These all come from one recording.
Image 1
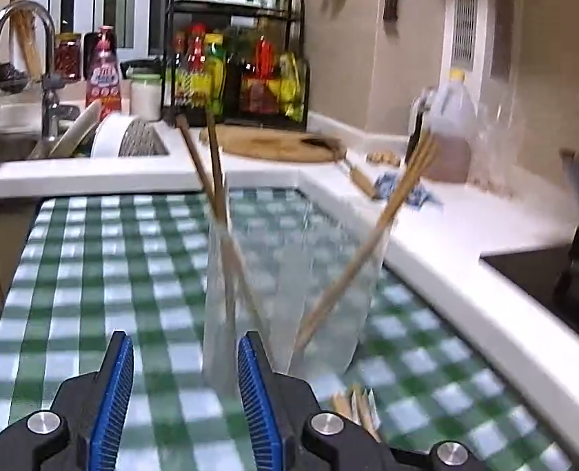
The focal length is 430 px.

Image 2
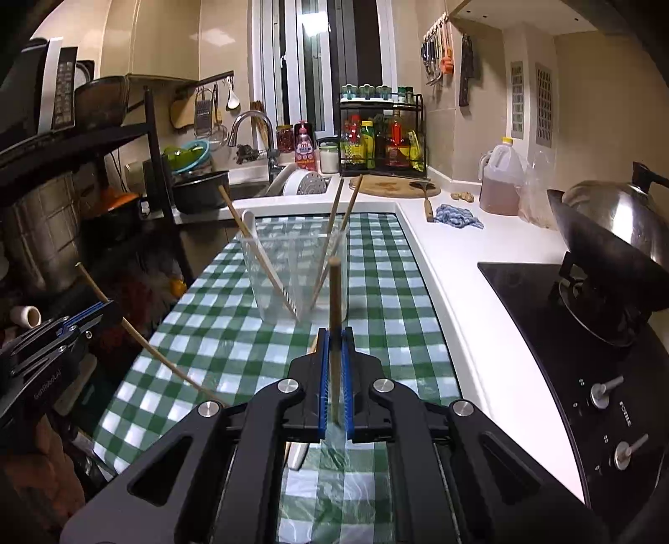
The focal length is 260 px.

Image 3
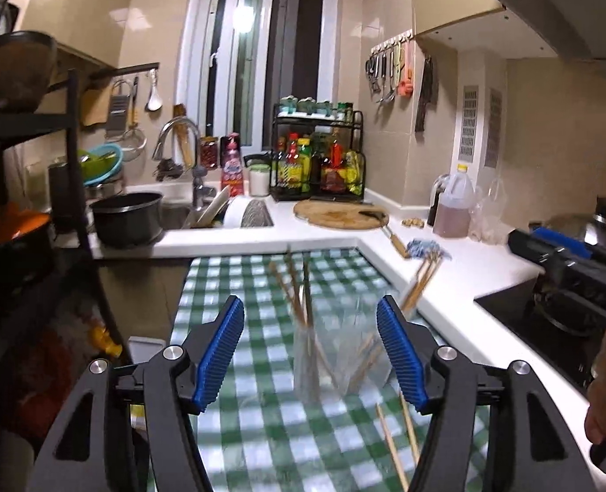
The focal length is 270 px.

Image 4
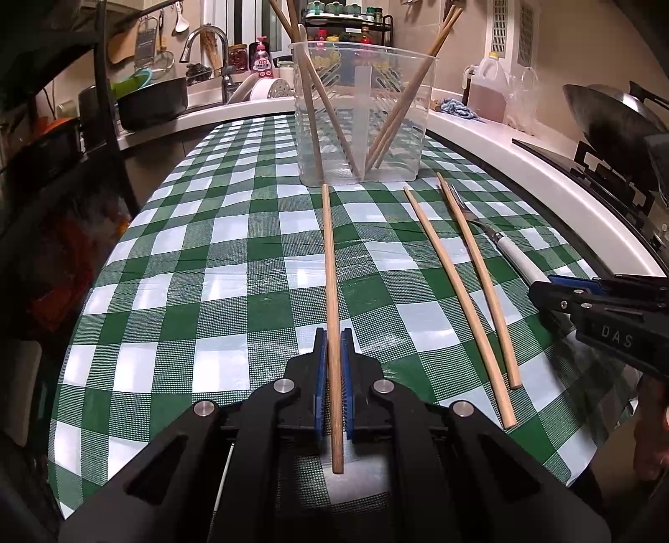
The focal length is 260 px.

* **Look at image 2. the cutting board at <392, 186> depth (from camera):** 85.3 cm
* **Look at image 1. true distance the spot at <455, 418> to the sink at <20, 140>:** 108.5 cm
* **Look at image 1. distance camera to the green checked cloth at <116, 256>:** 52.0 cm
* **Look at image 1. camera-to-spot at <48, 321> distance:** 37.6 cm
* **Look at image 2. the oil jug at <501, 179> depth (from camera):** 61.9 cm
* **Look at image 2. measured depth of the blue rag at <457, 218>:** 58.2 cm
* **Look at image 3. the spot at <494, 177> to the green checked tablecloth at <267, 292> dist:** 90.1 cm
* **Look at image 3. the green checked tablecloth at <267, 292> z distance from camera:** 59.4 cm
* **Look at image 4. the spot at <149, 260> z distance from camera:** 17.3 cm
